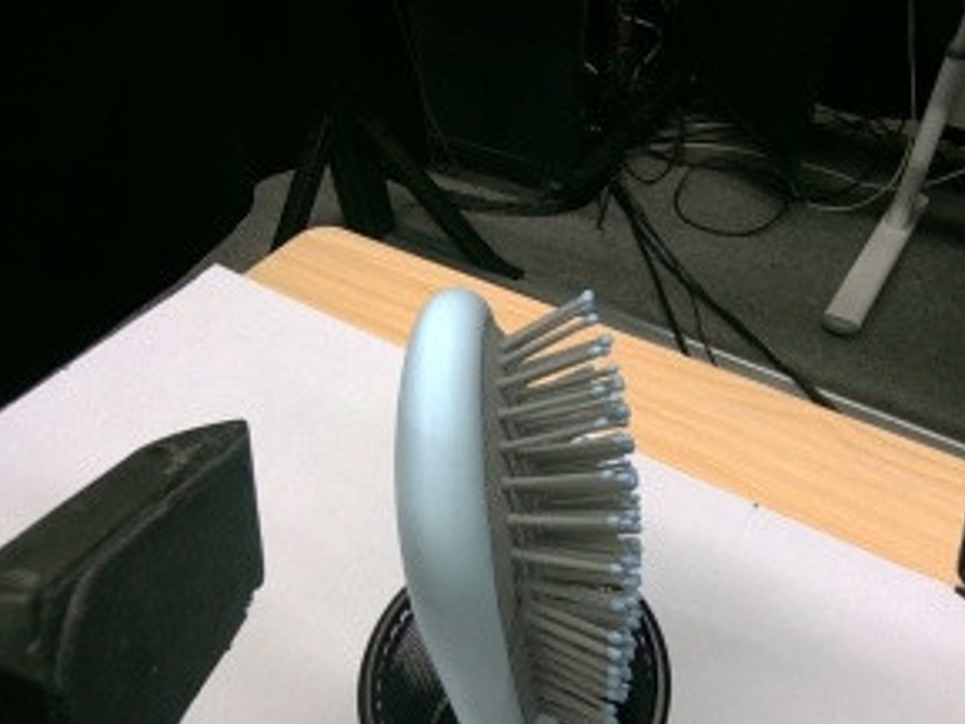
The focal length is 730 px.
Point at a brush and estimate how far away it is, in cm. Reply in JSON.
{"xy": [515, 475], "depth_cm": 12.1}
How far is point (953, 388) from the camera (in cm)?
128.2
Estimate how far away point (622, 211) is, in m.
1.682
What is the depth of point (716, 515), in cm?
35.6
